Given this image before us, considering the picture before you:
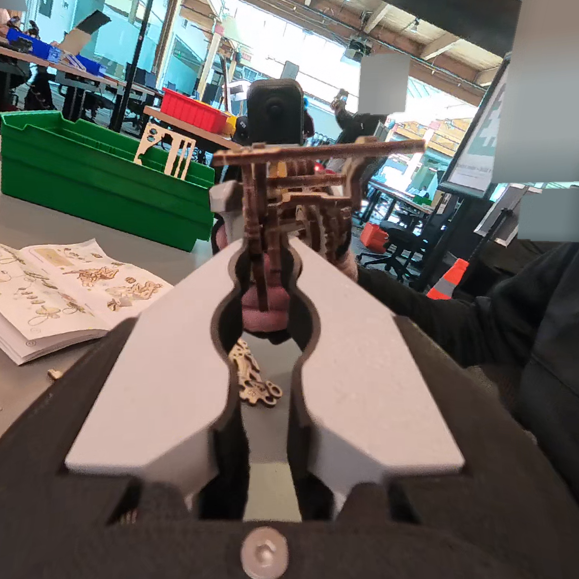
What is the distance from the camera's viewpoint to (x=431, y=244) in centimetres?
386.6

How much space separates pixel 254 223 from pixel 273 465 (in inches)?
8.15

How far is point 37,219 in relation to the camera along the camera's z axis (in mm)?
478

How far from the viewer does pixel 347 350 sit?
0.282 feet

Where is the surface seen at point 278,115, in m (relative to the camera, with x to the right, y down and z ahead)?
(-0.010, -0.138, 0.308)

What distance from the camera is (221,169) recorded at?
1720mm

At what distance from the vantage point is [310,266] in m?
0.114

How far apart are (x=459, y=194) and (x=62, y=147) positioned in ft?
2.472

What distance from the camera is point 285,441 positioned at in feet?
1.008

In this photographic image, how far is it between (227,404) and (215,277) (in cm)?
4.3

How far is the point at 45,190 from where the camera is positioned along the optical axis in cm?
50.9

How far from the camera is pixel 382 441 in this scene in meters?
0.068

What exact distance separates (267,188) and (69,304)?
0.264 metres

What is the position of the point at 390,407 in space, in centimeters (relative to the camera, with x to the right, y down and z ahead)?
(1.8, 2.2, 7.4)

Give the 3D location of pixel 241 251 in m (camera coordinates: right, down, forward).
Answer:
(-0.015, -0.012, 0.121)

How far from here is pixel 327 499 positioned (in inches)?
10.30
